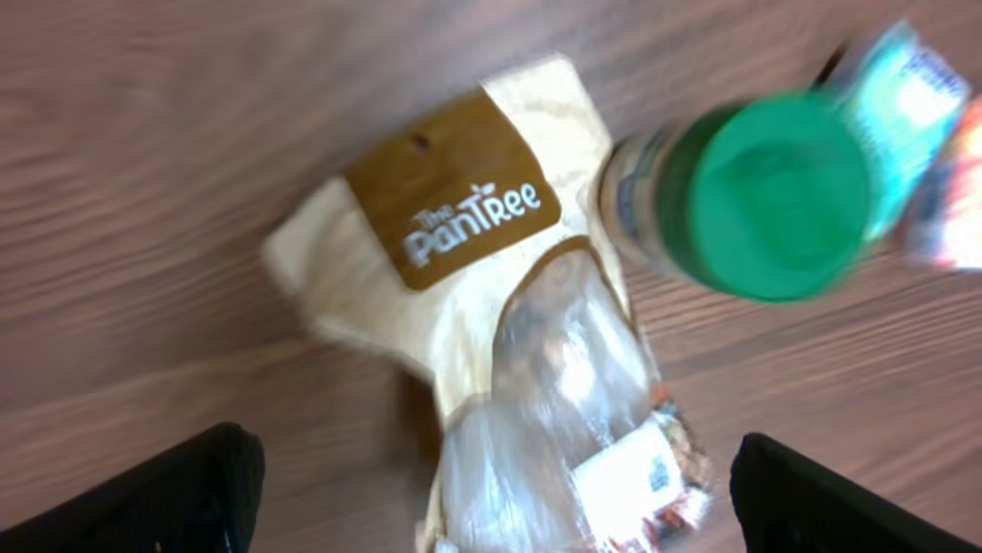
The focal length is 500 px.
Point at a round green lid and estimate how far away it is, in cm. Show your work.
Position in the image: (764, 185)
Edge pixels: (658, 224), (871, 181)
Apparent span = √((871 − 658)² + (224 − 181)²) = 217 px
Physical span ≈ 6.6 cm
Distance from the camera = focal length × physical span ÷ apparent span = 500 × 6.6 ÷ 217 = 15.2 cm
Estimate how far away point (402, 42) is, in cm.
21.1
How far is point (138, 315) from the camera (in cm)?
21.7
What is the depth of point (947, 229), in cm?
23.0
